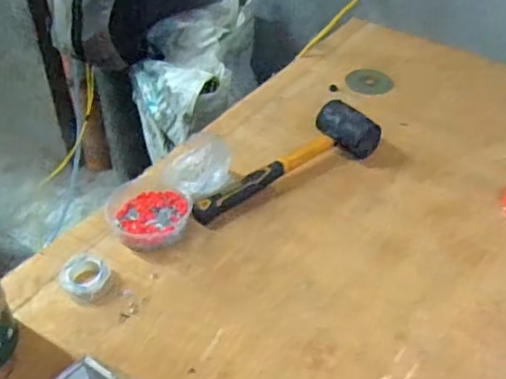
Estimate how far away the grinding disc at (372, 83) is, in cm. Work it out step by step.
Opposite edges: (344, 79), (394, 85)
Actual span: about 9.5 cm
Span in pixels = sqrt((394 - 344)^2 + (85 - 79)^2) = 50 px
Focal length: about 590 px
Depth = focal length * actual span / span in pixels = 590 * 9.5 / 50 = 112.1 cm
